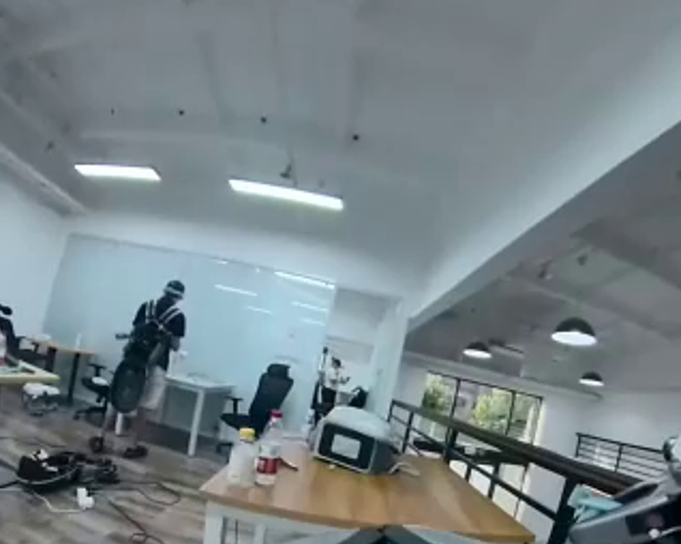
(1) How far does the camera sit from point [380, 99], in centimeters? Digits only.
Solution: 323.9
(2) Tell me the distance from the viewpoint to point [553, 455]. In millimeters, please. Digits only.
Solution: 978
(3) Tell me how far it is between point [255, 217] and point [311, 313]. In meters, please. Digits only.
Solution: 1.669
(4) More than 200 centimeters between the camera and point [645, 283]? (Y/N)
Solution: Y.
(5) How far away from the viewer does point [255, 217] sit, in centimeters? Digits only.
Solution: 488.3
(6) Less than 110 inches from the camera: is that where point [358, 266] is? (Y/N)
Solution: N.
